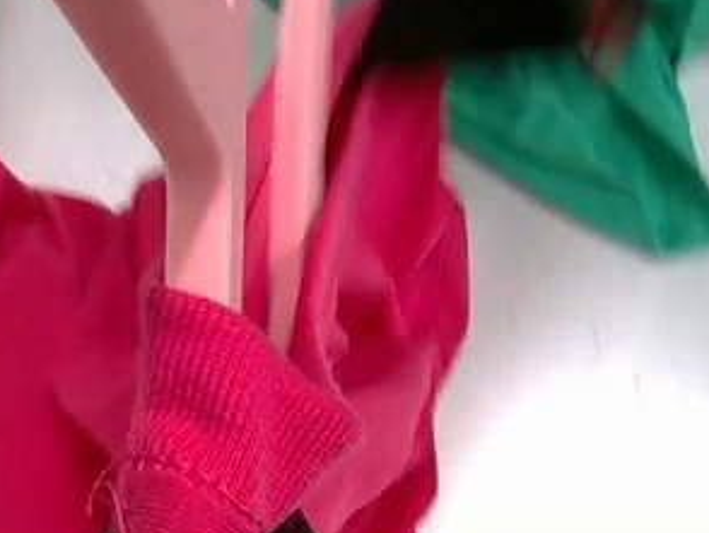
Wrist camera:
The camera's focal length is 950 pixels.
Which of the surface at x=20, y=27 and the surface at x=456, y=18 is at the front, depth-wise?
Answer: surface at x=456, y=18
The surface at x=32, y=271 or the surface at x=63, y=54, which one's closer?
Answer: surface at x=32, y=271
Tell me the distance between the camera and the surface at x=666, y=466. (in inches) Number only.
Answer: 15
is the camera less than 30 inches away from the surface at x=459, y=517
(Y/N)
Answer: Y
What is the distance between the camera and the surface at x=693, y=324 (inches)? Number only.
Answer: 16
